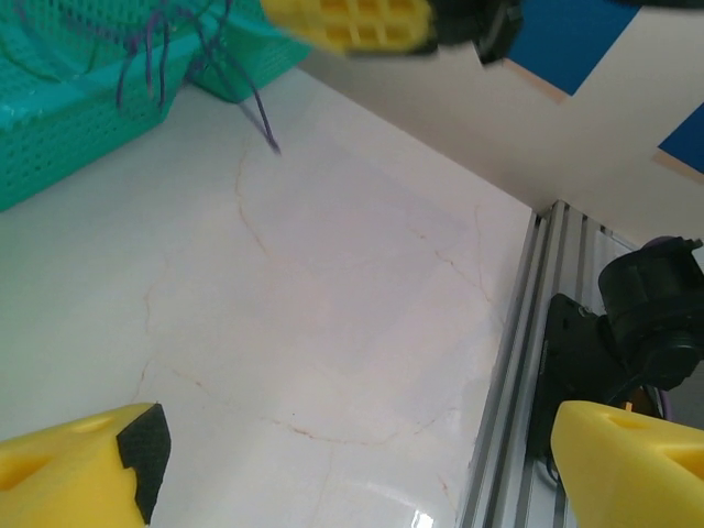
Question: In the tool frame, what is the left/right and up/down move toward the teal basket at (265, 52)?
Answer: You'd move 9.4 centimeters to the left and 7.6 centimeters up.

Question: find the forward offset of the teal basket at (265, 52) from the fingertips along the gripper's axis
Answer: The teal basket at (265, 52) is 42.4 centimeters ahead.

